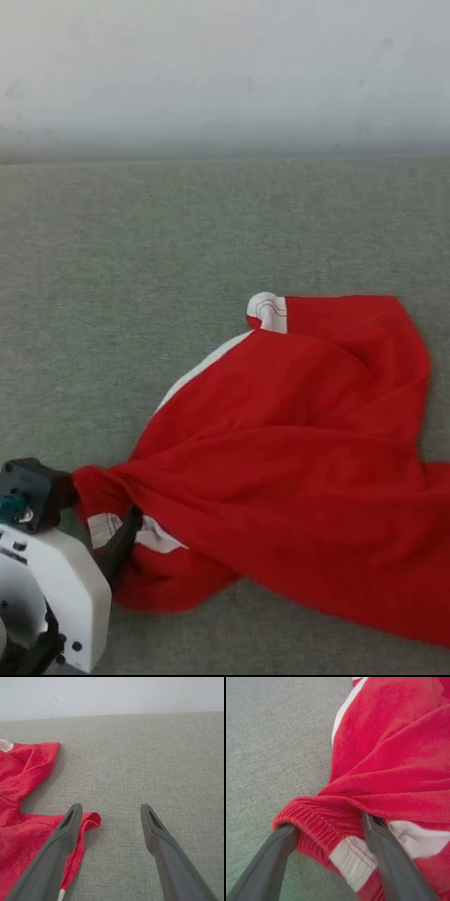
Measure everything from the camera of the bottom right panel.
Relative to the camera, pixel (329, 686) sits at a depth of 19.2cm.
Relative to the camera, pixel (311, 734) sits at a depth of 15.1cm.
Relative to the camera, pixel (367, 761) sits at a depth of 11.1cm.
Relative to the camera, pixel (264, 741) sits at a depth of 14.4cm.
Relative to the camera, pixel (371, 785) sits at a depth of 10.6cm.
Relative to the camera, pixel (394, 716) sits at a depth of 13.5cm.
